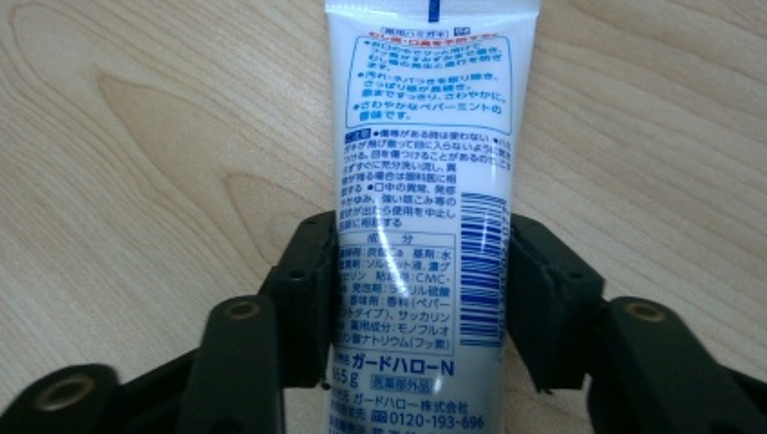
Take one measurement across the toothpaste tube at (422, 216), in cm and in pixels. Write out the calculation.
True size ≈ 3.6 cm
Opposite edges: (337, 216), (507, 217)
Size in pixels = sqrt((507 - 337)^2 + (217 - 216)^2) = 170 px
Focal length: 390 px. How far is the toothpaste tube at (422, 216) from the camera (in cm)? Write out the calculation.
Depth = focal length * true size / size in pixels = 390 * 3.6 / 170 = 8.3 cm
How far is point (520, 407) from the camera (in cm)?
10.5
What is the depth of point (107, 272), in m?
0.118
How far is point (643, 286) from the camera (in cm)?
10.8
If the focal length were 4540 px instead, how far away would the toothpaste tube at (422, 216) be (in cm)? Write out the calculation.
Depth = focal length * true size / size in pixels = 4540 * 3.6 / 170 = 96.1 cm
